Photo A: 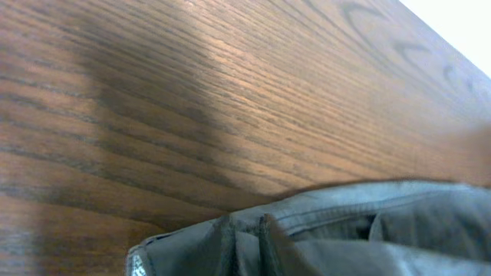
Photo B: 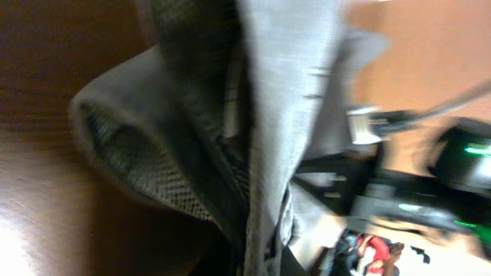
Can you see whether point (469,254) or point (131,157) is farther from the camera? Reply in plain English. It's point (469,254).
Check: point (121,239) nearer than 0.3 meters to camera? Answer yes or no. yes
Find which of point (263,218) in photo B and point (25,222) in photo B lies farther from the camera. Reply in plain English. Point (25,222) in photo B.
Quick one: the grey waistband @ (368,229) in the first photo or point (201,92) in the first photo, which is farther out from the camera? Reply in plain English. Probably the grey waistband @ (368,229) in the first photo.
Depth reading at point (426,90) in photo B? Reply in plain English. Estimated at 0.792 meters.
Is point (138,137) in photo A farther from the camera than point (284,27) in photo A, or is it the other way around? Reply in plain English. I'd go with point (284,27) in photo A.
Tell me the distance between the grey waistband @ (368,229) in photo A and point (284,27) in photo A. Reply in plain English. About 0.185 meters.
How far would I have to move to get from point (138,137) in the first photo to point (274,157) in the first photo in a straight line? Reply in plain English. My estimate is 0.088 meters.
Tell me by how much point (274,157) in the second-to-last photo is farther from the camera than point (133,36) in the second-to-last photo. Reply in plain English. About 0.033 meters.
